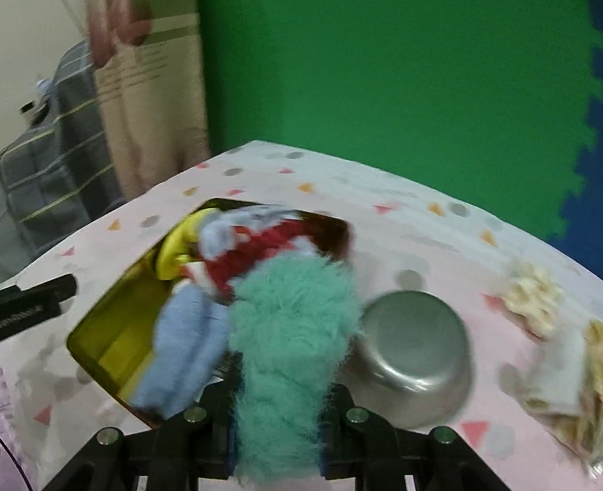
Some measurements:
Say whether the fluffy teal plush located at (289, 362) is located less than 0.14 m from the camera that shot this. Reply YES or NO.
YES
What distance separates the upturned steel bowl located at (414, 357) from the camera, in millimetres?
Around 171 mm
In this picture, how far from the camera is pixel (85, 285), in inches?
Around 11 in
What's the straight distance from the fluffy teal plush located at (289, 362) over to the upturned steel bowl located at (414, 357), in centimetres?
Around 12 cm
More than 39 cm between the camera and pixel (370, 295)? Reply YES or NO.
NO
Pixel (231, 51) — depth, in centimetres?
Around 55 cm
